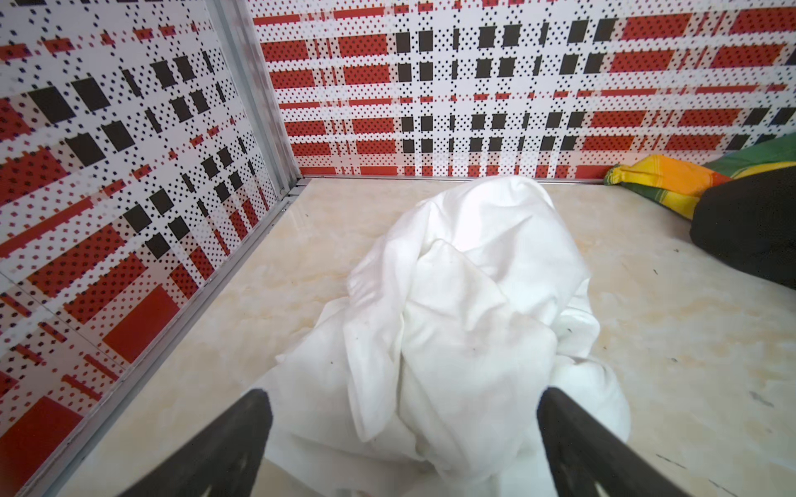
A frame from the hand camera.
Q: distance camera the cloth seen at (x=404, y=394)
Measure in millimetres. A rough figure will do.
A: 166
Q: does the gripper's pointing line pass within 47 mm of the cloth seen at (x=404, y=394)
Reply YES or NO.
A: NO
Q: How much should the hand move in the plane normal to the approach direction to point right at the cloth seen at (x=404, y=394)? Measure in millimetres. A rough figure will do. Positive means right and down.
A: 2, 60
